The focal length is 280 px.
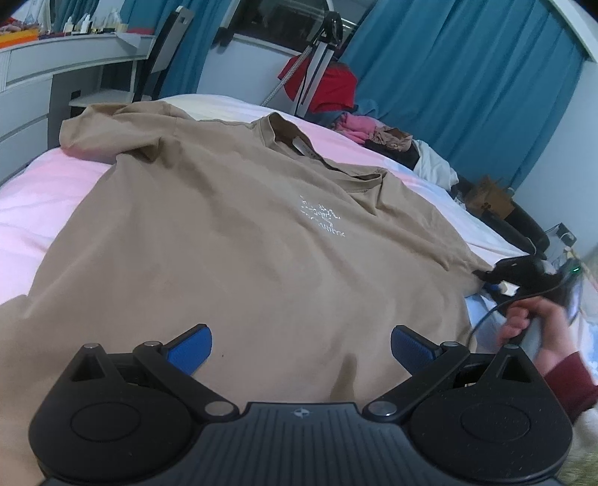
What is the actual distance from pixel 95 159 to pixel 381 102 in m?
1.65

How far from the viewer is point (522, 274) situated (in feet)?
0.95

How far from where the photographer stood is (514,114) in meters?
1.35

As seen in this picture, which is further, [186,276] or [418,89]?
[418,89]

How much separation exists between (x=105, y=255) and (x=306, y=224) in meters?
0.20

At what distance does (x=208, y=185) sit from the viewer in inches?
10.25

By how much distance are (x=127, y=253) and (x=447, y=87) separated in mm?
1940

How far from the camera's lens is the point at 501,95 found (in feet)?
4.24

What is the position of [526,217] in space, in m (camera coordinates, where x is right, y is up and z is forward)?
(1.553, 0.301, 1.442)

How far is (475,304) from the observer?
0.37 meters

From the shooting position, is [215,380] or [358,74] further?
[358,74]

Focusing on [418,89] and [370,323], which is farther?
[418,89]

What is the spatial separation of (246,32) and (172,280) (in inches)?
75.21

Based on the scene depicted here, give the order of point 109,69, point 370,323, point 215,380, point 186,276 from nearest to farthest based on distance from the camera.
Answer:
point 215,380
point 186,276
point 370,323
point 109,69

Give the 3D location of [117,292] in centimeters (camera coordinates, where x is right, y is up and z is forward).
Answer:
(-12.3, -2.1, 15.6)

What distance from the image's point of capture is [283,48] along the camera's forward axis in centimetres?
132.9

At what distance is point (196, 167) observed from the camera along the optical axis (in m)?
0.26

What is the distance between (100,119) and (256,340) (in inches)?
14.84

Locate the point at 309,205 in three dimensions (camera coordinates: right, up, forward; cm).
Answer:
(0.9, 6.7, 33.4)

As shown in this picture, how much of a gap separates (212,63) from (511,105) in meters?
2.06

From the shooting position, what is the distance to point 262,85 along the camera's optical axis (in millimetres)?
1463

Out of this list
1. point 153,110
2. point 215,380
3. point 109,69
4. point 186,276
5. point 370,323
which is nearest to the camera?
point 215,380

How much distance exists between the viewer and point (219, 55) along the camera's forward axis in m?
1.33
